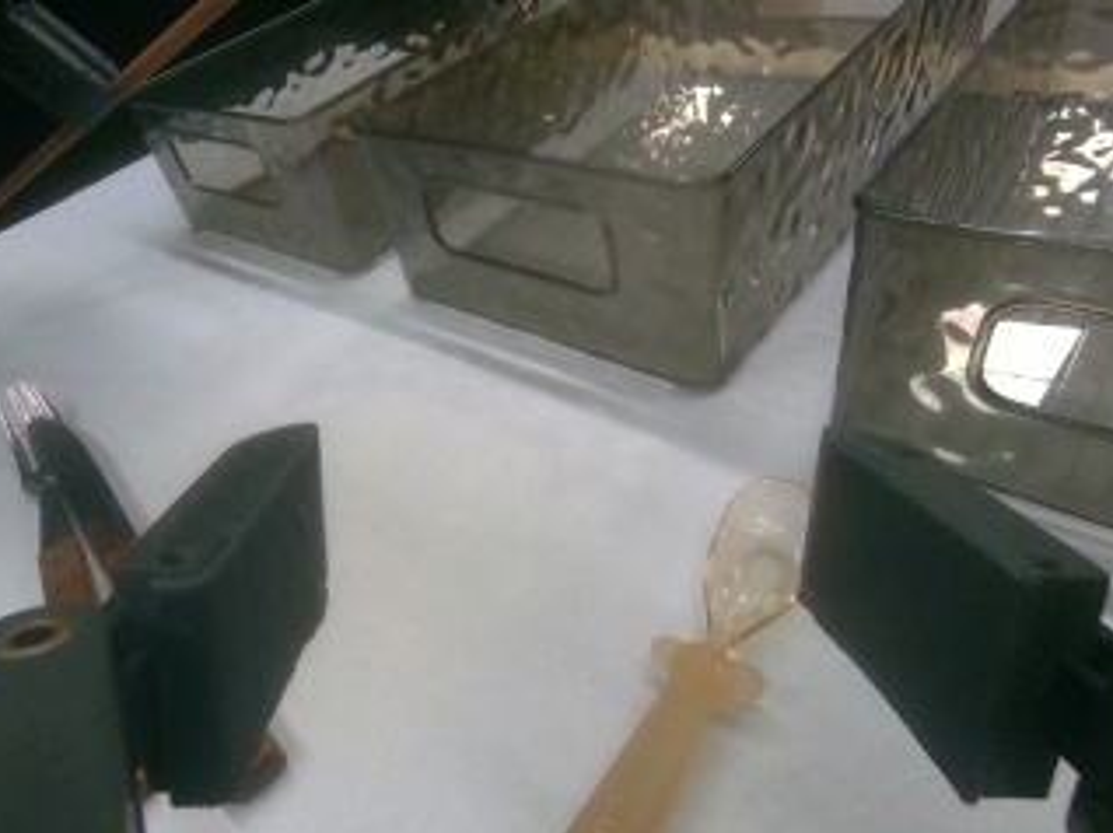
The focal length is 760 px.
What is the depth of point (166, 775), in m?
0.068
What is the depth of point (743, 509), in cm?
21.9
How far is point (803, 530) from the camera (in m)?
0.210
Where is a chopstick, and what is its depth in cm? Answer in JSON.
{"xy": [68, 134], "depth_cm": 30.5}
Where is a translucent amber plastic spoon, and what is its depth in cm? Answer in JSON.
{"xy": [750, 579], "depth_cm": 20.2}
